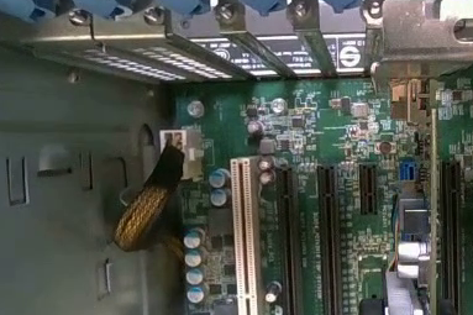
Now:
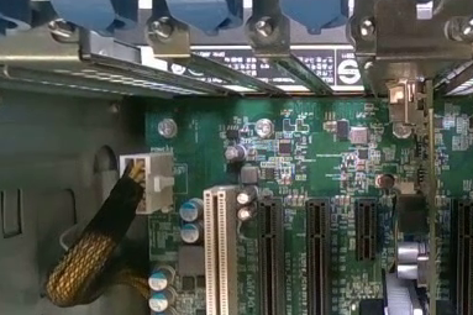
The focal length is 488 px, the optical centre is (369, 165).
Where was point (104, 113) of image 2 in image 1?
[143, 95]
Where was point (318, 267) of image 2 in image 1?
[329, 222]
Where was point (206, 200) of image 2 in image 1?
[233, 167]
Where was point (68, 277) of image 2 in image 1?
[134, 221]
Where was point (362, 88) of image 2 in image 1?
[361, 70]
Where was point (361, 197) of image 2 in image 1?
[363, 161]
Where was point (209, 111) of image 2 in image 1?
[231, 94]
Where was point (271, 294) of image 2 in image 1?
[289, 248]
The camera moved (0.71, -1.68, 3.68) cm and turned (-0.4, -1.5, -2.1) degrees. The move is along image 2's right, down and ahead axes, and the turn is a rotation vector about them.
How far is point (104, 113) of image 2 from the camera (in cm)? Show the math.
Same point in image 1: (143, 95)
Lens distortion: small
With the camera's turn undone = (143, 95) rotated by (0.4, 1.5, 2.1) degrees = (161, 84)
Shift in x = 161 - 104 = 57 px
Pixels from centre = 161 - 369 = -208 px
Depth = (focal length · move right - pixels from centre · move ahead) / shift = (488 · 0.71 - (-208) · 3.68) / 57 = (346.48 - (-765.44)) / 57 = 1111.92 / 57 = 19.5 cm
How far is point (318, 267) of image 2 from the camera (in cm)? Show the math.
Same point in image 1: (329, 222)
Lens distortion: small
With the camera's turn undone = (329, 222) rotated by (0.4, 1.5, 2.1) degrees = (340, 217)
Shift in y = 217 - 267 = -50 px
Pixels from centre = 217 - 165 = 52 px
Depth = (focal length · move down - pixels from centre · move ahead) / shift = (488 · (-1.68) - 52 · 3.68) / (-50) = (-819.84 - 191.36) / (-50) = -1011.2 / (-50) = 20.2 cm
